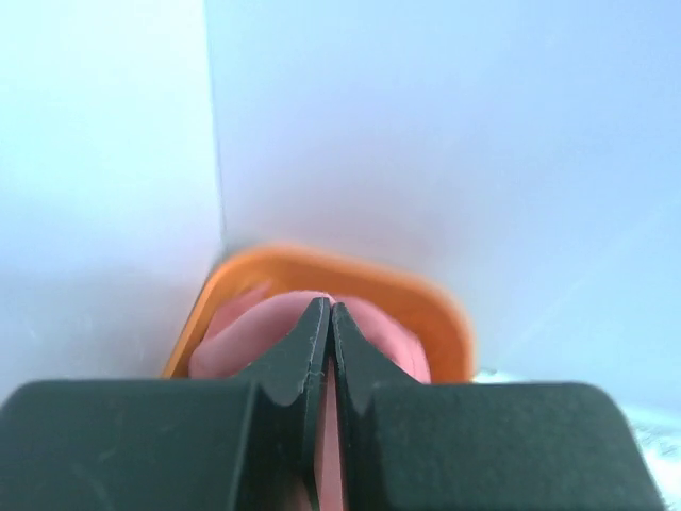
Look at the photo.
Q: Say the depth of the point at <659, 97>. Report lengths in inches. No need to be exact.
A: 11 in
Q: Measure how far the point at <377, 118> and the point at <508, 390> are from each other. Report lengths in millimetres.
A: 307 mm
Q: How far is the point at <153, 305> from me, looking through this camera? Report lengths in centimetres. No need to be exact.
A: 31 cm
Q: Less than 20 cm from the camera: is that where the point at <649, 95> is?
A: nope
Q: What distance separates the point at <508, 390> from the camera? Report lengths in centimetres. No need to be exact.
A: 3 cm
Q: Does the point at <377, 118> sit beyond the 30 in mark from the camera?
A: nope
